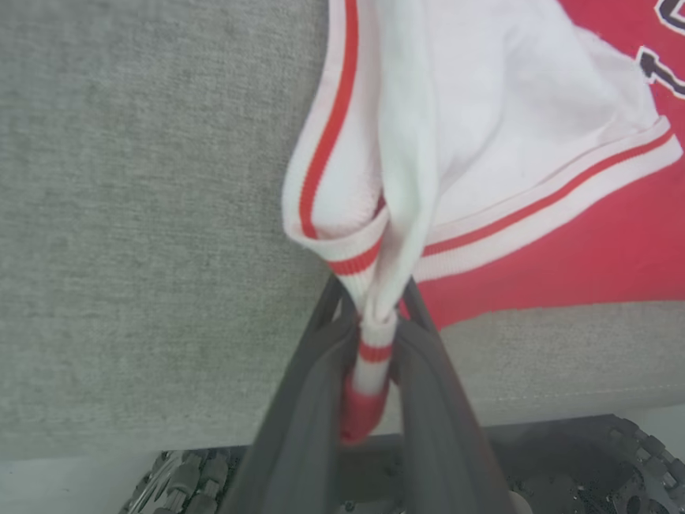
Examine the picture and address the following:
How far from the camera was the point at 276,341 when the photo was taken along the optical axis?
13.2 cm

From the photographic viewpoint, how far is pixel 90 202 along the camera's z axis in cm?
11.2

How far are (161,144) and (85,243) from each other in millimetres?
34

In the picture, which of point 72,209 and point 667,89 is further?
point 667,89

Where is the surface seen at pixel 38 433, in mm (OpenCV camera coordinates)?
(-88, 51, 121)

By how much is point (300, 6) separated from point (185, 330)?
105 millimetres

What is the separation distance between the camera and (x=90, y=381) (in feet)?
0.39

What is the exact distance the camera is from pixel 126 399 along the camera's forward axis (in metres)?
0.12

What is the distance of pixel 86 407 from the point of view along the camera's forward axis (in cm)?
12.1

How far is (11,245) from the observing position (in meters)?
0.11

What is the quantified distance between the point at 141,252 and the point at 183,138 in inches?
1.36

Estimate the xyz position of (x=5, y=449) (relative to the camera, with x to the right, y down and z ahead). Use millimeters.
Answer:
(-97, 56, 120)

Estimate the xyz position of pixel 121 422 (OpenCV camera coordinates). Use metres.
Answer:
(-0.067, 0.050, 0.126)

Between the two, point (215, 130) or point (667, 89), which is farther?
point (667, 89)

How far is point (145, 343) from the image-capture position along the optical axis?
121mm

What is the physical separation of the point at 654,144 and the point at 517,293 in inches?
3.26

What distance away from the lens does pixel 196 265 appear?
0.397 ft

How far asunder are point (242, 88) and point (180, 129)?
0.02 meters

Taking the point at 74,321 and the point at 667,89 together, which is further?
the point at 667,89

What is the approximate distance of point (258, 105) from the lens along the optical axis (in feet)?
0.39
